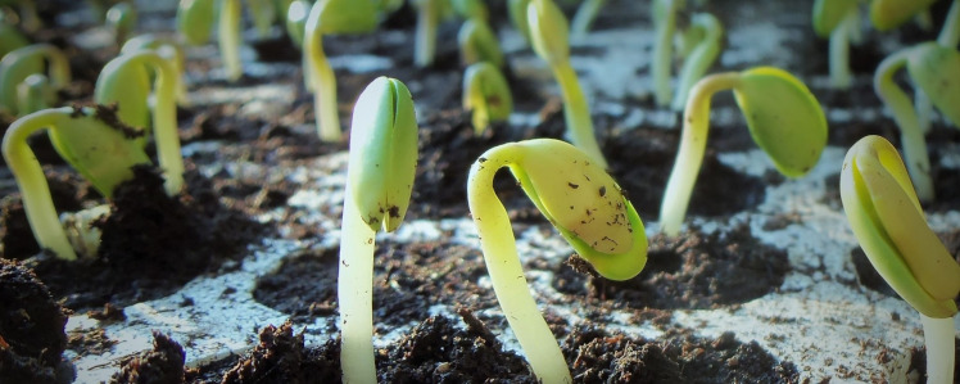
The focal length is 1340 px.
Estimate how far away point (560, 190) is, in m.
0.213
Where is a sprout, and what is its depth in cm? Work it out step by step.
Location: (765, 122)
Opposite edges: (664, 192), (810, 93)
Span in the image = √((810 − 664)² + (192 − 93)²) = 176 px
Actual span ≈ 3.4 cm
Distance = focal length × actual span / span in the image = 1340 × 3.4 / 176 = 25.9 cm
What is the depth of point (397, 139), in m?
0.205
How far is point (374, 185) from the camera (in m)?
0.202
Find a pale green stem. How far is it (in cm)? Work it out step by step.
Location: (691, 149)
Opposite edges: (665, 233), (715, 75)
Span in the image = √((715 − 665)² + (233 − 75)²) = 166 px
Actual span ≈ 3.4 cm
Distance = focal length × actual span / span in the image = 1340 × 3.4 / 166 = 27.4 cm
